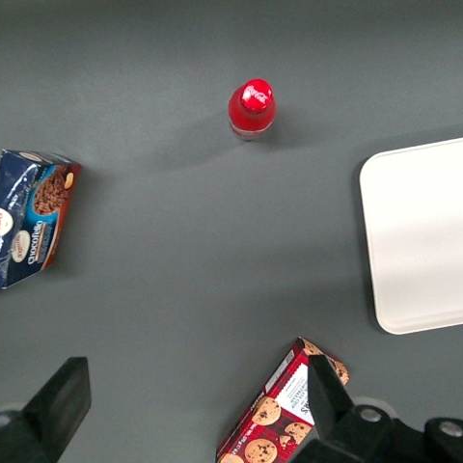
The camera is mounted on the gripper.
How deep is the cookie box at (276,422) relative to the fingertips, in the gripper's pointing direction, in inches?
11.9

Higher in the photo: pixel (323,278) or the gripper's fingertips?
pixel (323,278)

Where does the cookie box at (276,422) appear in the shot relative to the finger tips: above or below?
below

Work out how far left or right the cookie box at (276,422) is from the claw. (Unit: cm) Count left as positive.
-8.6

